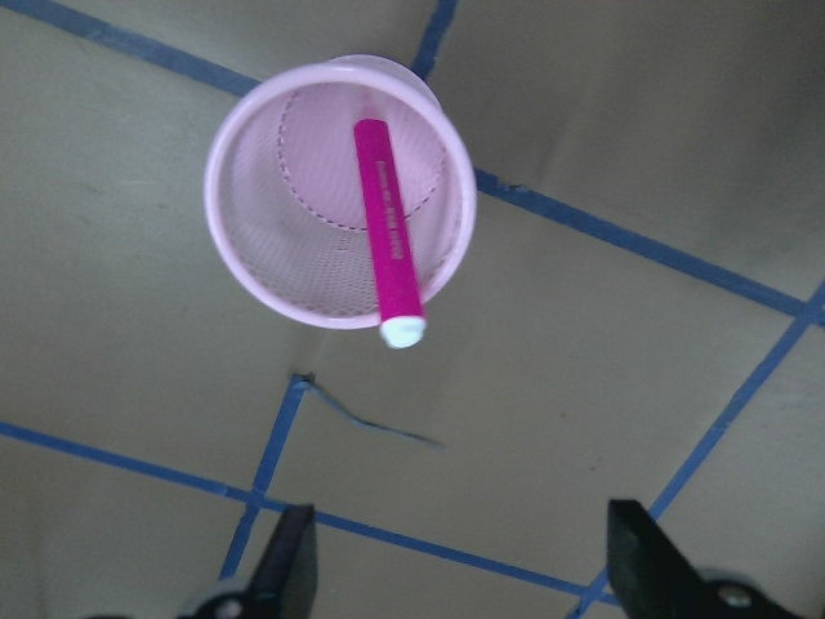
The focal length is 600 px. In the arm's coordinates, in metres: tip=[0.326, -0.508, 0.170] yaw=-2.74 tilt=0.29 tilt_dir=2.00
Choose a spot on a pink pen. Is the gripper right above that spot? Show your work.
Pink pen: at (396, 283)
Where the gripper would land: (435, 295)
Gap right in the image ~ -0.016 m
Gap up in the image ~ 0.048 m
Image right, in the arm's axes = (cos(yaw), sin(yaw)) = (cos(-2.74), sin(-2.74)) = (-0.920, -0.391)
Image up, in the arm's axes = (-sin(yaw), cos(yaw)) = (0.391, -0.920)
Move = gap right * image right + gap up * image up = -0.016 * (-0.920, -0.391) + 0.048 * (0.391, -0.920) = (0.033, -0.038) m
Goal = tip + move = (0.326, -0.508) + (0.033, -0.038) = (0.359, -0.546) m
Distance to move = sqrt(0.033**2 + (-0.038)**2) = 0.050 m
Lined up (within 0.02 m)? 0.050 >= 0.02, so no
